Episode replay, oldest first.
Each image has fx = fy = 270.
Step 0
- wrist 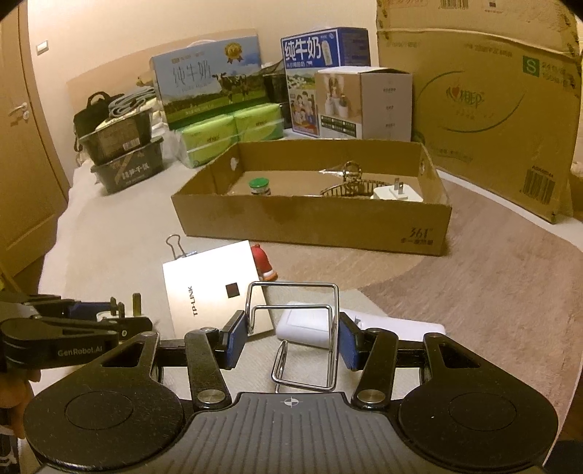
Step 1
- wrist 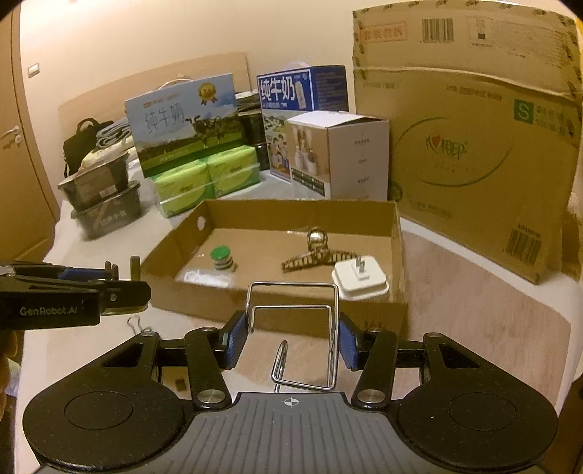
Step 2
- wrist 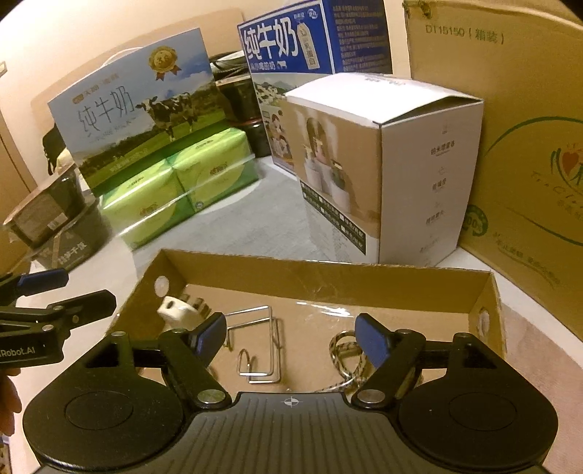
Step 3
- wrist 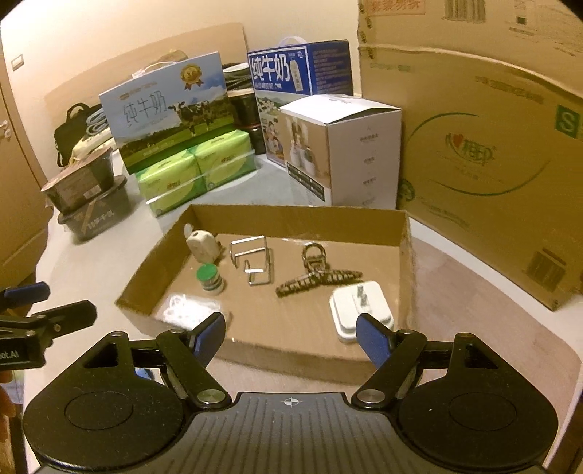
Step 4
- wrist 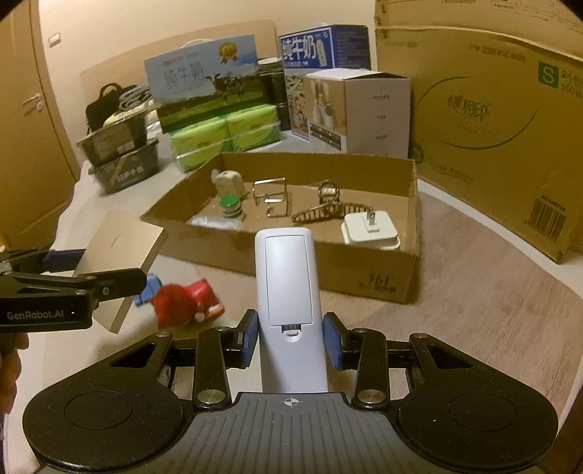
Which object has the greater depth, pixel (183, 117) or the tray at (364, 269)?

pixel (183, 117)

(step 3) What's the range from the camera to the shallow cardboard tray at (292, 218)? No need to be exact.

390 millimeters

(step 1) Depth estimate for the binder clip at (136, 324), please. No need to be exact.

328 millimeters

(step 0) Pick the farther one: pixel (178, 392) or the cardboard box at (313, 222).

the cardboard box at (313, 222)

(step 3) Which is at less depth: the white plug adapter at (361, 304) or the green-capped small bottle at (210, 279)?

the white plug adapter

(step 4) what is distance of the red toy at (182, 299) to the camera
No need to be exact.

244 millimeters

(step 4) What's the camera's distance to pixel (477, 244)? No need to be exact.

298 millimeters

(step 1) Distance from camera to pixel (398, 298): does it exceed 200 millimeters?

yes

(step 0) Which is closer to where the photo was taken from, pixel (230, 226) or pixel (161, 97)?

pixel (230, 226)

